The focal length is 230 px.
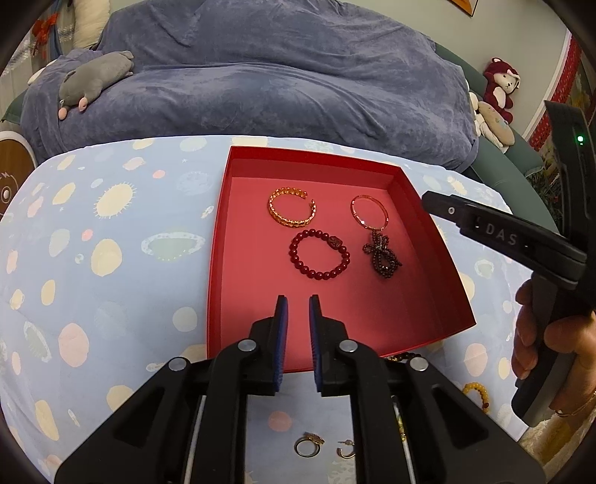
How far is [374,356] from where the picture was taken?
71mm

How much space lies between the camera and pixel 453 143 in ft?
2.806

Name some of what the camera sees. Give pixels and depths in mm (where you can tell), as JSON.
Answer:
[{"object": "small earring", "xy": [345, 449]}, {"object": "ring", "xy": [308, 445]}, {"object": "pale blue planet-print cloth", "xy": [112, 261], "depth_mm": 186}, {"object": "red bead bracelet", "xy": [319, 256]}]

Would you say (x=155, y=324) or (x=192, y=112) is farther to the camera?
(x=192, y=112)

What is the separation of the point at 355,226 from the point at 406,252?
7.5cm

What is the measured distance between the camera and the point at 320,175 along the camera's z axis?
0.303m

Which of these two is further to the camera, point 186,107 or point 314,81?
point 314,81

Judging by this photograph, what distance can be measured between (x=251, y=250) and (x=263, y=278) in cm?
3.4

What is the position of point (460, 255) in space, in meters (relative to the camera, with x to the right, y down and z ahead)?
(0.250, 0.022, 0.290)

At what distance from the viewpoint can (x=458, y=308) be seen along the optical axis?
0.193 m

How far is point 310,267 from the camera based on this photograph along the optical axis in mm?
232

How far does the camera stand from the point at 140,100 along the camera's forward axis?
1.783 ft

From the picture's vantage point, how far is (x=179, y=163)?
0.954 feet

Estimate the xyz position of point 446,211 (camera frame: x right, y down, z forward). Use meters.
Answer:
(0.113, -0.023, 0.148)

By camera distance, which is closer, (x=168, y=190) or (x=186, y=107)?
(x=168, y=190)

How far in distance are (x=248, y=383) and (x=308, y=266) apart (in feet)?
0.565

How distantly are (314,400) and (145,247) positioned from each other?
8.79 inches

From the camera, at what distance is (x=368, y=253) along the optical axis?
0.840 feet
